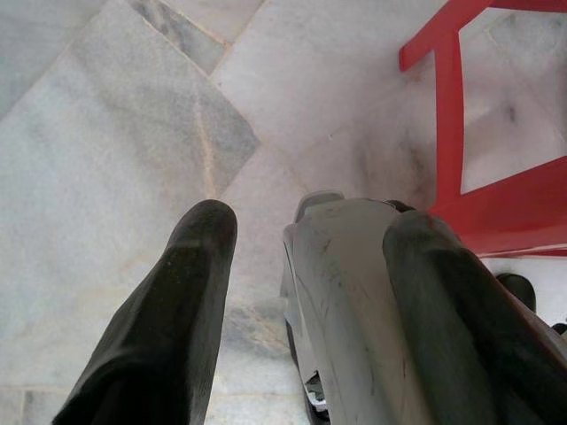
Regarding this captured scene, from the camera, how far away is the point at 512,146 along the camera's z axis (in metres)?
0.557

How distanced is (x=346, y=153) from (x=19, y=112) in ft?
1.648

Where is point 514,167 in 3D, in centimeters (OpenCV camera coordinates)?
(35.3, -7.0, 55.3)

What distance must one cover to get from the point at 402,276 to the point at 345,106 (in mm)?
505

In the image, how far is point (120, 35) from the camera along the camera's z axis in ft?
1.830

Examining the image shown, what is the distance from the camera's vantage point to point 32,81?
55.1 cm

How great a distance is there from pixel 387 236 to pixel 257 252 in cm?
44.3

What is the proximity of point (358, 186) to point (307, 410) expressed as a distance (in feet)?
1.089

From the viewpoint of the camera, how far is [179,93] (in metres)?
0.551

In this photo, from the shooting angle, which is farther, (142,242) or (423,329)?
(142,242)

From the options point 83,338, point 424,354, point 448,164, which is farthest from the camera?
point 83,338

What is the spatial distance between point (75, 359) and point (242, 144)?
393mm

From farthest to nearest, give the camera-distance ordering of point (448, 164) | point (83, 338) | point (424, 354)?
point (83, 338) → point (448, 164) → point (424, 354)

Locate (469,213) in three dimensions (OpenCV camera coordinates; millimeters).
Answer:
(189, 1, 370)

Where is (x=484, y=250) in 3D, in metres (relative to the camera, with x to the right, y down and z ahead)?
(0.204, 0.038, 0.369)

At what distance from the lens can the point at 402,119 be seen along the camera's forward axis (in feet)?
1.819

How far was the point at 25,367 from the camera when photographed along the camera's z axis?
1.681 feet

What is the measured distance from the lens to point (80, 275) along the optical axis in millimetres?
526

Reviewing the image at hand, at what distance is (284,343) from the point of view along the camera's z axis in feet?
1.713

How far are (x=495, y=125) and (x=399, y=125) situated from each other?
154mm

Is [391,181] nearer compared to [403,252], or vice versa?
[403,252]

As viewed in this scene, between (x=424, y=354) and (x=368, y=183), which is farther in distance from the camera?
(x=368, y=183)

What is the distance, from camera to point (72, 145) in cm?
54.3
